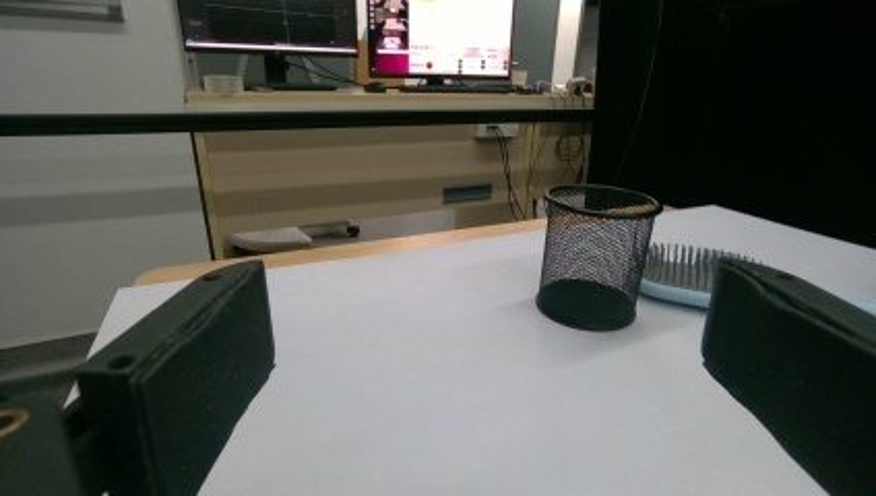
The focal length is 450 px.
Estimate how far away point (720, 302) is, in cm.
8.7
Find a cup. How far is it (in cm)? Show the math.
Location: (600, 215)
Edge pixels: (544, 252), (643, 262)
Size in the image = √((643 - 544)² + (262 - 252)²) = 100 px
Physical size ≈ 7.4 cm
Depth = focal length · physical size / size in the image = 450 · 7.4 / 100 = 33.3 cm
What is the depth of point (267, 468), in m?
0.22
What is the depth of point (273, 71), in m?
1.74
